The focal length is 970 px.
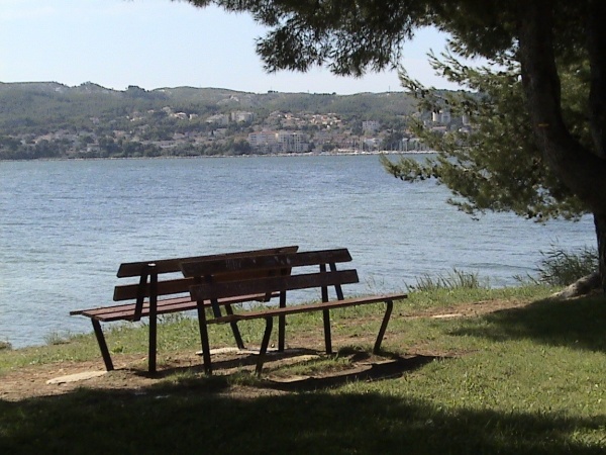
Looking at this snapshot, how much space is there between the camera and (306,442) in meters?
5.07

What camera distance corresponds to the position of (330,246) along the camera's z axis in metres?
27.0

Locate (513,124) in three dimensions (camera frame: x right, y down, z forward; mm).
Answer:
(2771, -1349, 12773)

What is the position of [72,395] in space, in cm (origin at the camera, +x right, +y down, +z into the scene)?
(-151, 110, 633)

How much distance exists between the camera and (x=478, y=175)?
13.9m

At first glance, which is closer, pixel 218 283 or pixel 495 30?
pixel 218 283

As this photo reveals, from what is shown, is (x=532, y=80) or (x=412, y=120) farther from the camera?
(x=412, y=120)

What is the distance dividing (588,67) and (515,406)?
7281 millimetres

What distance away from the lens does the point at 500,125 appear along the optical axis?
42.7 ft

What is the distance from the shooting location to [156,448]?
5.05m

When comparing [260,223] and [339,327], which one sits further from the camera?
[260,223]

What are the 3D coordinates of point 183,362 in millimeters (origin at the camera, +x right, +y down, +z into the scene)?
(-1001, 1127, 8117)

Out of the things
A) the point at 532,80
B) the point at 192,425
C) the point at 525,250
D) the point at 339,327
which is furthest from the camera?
the point at 525,250

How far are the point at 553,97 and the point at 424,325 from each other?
8.50 feet

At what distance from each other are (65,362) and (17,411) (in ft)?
10.1

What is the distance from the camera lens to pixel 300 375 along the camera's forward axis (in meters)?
7.19

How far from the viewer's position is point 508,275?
814 inches

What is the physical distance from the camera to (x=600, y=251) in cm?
991

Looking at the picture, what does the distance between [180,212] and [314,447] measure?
37.8m

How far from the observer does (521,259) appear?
77.6ft

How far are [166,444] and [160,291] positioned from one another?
281 cm

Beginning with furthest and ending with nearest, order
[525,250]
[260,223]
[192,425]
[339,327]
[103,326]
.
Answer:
1. [260,223]
2. [525,250]
3. [103,326]
4. [339,327]
5. [192,425]

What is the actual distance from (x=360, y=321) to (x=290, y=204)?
3421 centimetres
